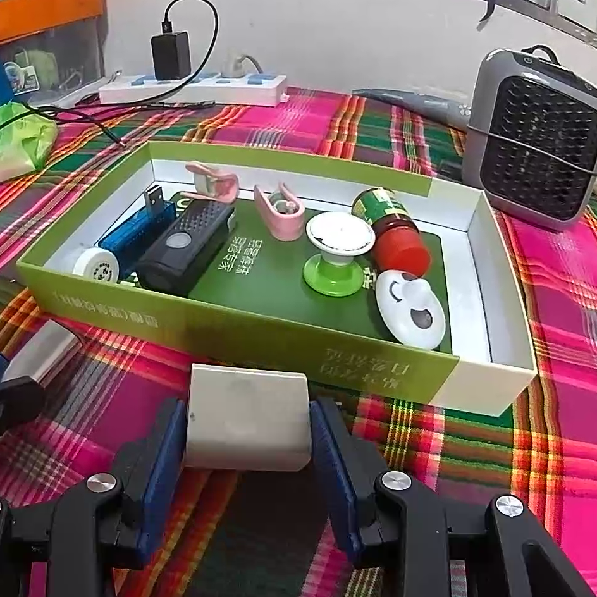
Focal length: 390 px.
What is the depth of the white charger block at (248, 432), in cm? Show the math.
Physical size ≈ 3.2 cm
Endpoints: (246, 470), (254, 369)
Apparent size = √((254 − 246)² + (470 − 369)²) = 101 px
Distance from the camera = focal length × physical size ÷ apparent size = 390 × 3.2 ÷ 101 = 12.4 cm
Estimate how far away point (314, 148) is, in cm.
31.2
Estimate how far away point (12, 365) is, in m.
0.142
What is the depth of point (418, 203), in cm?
23.1
